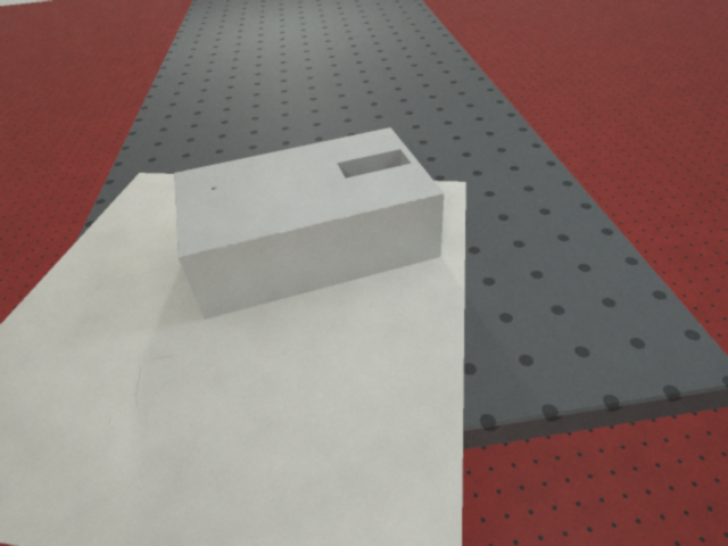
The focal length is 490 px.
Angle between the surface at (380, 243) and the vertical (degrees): 0
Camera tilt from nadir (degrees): 47
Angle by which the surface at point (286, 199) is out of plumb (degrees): 90
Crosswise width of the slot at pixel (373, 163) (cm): 2.9
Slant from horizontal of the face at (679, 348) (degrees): 0
